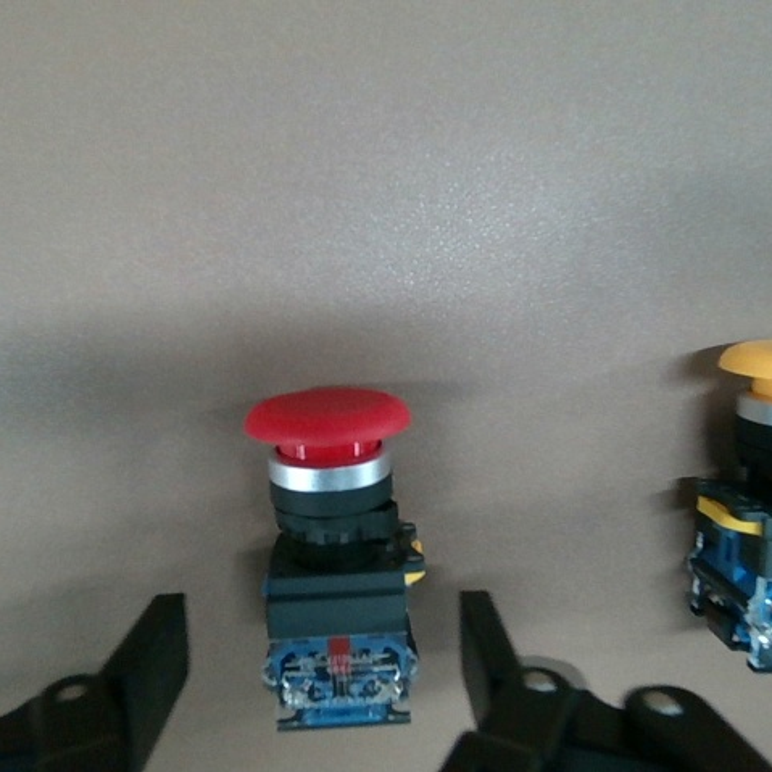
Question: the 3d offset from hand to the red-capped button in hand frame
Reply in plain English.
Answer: I can touch the red-capped button with my fingertips by moving 0.2 centimeters right, 5.5 centimeters up and 2.4 centimeters back.

